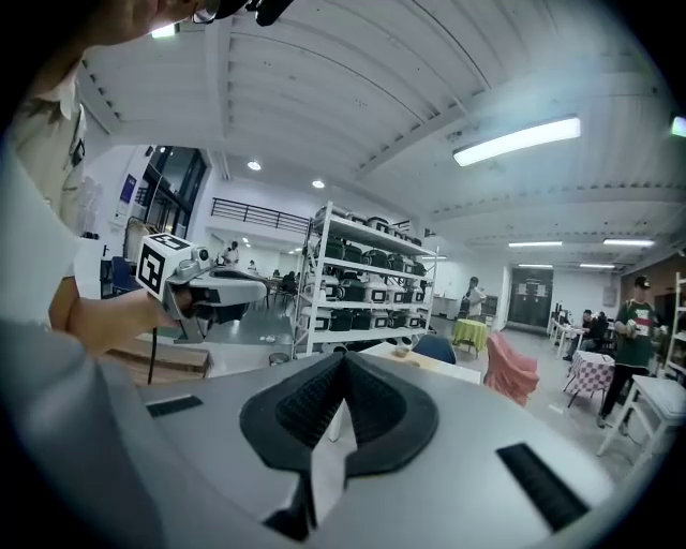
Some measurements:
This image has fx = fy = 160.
(1) Please report the distance between the lens and the spot at pixel (204, 351).
A. 0.14 m
B. 0.67 m
C. 0.31 m
D. 1.45 m
Solution: D
(2) Which has more distance from the camera: the spot at pixel (288, 347) or the spot at pixel (304, 198)?
A. the spot at pixel (304, 198)
B. the spot at pixel (288, 347)
Solution: A
(3) Given the spot at pixel (429, 180) and the spot at pixel (472, 256), return the one closer to the camera.
A. the spot at pixel (472, 256)
B. the spot at pixel (429, 180)
Solution: B
(4) What's the 3D distance the spot at pixel (429, 180) to the spot at pixel (288, 347)?
A. 3.18 m
B. 5.55 m
C. 9.69 m
Solution: A
